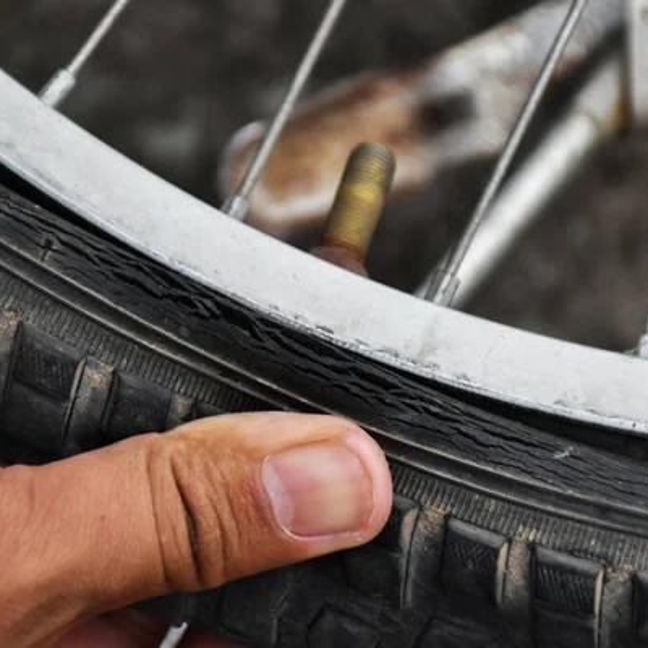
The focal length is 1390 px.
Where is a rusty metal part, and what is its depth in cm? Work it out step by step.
Location: (357, 208)
Edges: (337, 264), (378, 144)
Apparent size = √((378 − 337)² + (264 − 144)²) = 127 px
True size ≈ 2.2 cm
Depth = focal length × true size / apparent size = 1390 × 2.2 / 127 = 24.1 cm
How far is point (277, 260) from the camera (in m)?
0.206
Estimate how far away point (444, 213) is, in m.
0.320
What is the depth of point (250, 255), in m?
0.205
